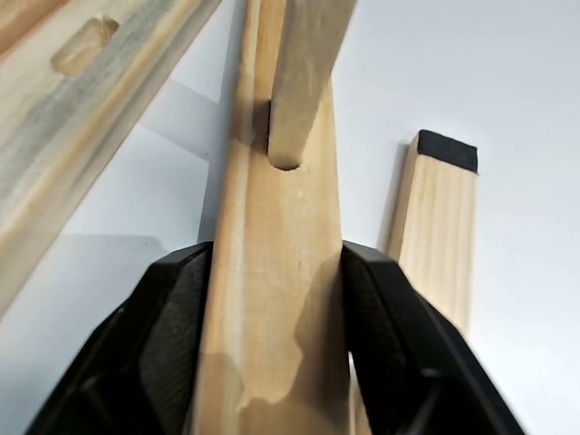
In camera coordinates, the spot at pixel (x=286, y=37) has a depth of 6.0cm.
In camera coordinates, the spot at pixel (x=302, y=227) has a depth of 9.0cm.
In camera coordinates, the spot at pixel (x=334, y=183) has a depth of 9.9cm.
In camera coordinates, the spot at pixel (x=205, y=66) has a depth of 14.6cm.
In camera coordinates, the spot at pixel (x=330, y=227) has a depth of 9.2cm.
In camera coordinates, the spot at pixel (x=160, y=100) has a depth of 13.3cm.
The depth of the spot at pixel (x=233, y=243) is 8.5cm.
